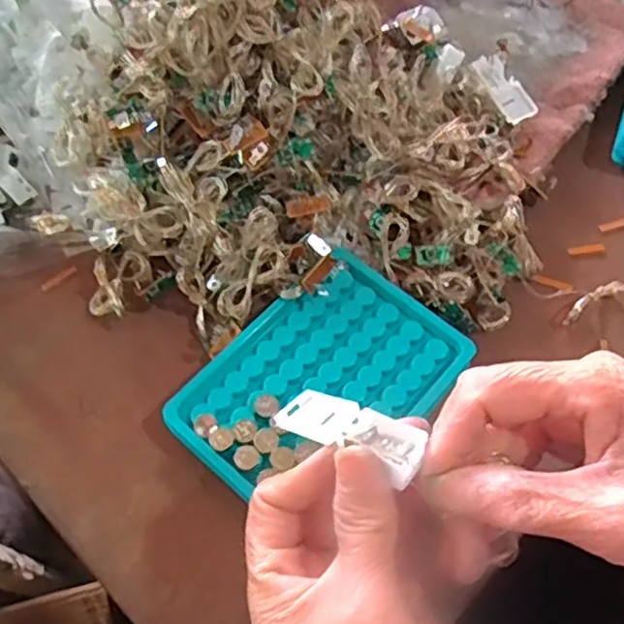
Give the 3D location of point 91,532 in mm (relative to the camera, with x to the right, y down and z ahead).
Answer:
(-105, 105, 316)

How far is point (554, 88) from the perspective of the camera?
17.36 inches

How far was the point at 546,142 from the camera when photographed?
0.415 metres

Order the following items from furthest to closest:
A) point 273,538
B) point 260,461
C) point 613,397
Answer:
point 260,461, point 273,538, point 613,397

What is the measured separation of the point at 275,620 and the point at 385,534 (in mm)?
47

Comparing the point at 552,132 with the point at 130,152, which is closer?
the point at 130,152

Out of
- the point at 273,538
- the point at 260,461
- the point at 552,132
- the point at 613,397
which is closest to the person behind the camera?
the point at 613,397

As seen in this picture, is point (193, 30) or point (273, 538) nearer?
point (273, 538)

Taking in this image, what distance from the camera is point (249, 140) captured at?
33.6 centimetres

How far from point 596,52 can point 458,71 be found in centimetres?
12.4

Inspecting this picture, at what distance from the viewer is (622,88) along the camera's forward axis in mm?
446

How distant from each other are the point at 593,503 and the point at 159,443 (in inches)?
8.45

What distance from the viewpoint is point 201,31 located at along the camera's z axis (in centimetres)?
33.4

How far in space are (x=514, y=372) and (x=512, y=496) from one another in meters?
0.038

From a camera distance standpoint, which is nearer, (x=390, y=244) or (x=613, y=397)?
(x=613, y=397)

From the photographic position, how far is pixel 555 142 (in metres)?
0.416

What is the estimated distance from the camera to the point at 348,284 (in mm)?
356

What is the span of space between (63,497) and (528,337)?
0.836 ft

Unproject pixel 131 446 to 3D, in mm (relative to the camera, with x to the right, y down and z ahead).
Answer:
(-92, 68, 337)

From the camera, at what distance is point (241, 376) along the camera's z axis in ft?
1.089

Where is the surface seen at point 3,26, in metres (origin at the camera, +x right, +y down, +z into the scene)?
(-0.215, -0.199, 0.461)

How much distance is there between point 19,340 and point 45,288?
0.034 meters

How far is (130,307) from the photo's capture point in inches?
14.59
